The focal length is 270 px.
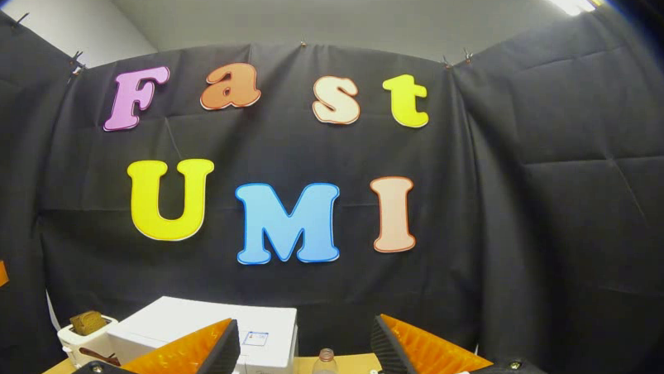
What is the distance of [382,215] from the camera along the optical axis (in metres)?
0.895

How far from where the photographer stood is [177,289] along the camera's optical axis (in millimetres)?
742

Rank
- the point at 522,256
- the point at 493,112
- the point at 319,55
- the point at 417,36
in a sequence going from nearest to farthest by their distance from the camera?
the point at 522,256
the point at 493,112
the point at 319,55
the point at 417,36

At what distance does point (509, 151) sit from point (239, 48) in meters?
1.105

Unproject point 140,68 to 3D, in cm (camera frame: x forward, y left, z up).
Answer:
(82.9, 80.4, 62.9)

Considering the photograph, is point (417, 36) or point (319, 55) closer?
point (319, 55)

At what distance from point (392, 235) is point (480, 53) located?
3.074ft

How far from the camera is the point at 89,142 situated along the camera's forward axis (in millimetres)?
705

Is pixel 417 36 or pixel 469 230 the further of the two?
pixel 417 36

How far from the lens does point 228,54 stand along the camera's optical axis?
2.991ft

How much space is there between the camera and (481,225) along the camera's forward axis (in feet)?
2.734

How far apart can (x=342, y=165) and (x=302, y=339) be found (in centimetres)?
70.8

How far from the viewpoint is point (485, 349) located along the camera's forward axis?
658 millimetres

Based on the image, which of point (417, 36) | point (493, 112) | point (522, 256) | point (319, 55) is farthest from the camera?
point (417, 36)

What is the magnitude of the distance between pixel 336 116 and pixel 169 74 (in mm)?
715

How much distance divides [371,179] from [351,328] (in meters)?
0.601

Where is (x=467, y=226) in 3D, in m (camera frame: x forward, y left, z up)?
(0.878, -0.504, -0.150)

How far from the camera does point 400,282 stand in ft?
2.838

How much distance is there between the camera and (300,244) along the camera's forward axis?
0.844 meters

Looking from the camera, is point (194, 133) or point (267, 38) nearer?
point (194, 133)

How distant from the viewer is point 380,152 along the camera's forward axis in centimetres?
93.1

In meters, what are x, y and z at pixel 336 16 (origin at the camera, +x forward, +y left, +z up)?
(1.681, -0.089, 1.531)

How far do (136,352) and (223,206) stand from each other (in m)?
0.586
